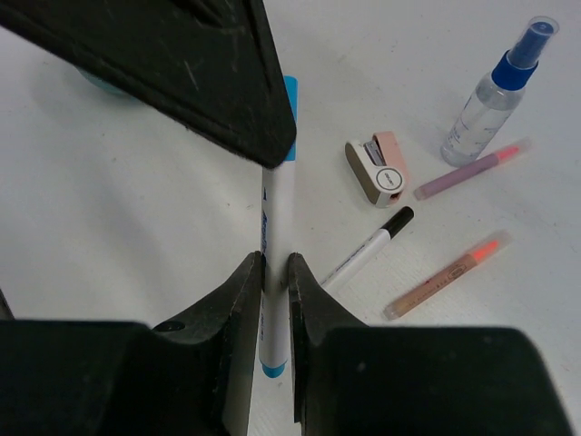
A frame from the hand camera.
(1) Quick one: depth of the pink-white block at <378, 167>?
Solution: roughly 11.5 inches
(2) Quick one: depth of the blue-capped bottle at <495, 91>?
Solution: roughly 9.6 inches
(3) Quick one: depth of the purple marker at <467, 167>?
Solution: roughly 12.2 inches
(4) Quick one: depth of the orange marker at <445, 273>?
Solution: roughly 10.7 inches
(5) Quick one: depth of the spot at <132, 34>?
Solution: roughly 2.8 inches
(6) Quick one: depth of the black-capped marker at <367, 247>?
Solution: roughly 11.3 inches
